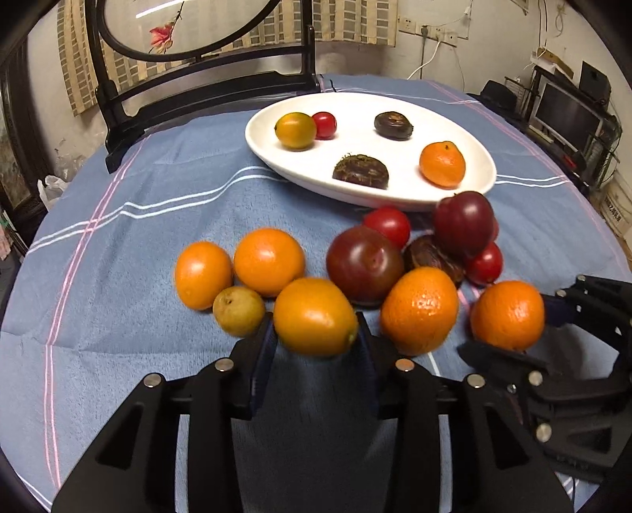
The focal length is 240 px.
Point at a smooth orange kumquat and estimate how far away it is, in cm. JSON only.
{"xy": [313, 315], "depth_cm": 9.3}
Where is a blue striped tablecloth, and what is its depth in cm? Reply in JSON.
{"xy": [118, 220], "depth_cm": 17.9}
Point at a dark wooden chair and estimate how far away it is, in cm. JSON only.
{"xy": [205, 94], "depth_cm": 29.2}
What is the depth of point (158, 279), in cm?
14.2
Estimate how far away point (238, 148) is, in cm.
25.0
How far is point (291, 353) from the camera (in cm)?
11.6
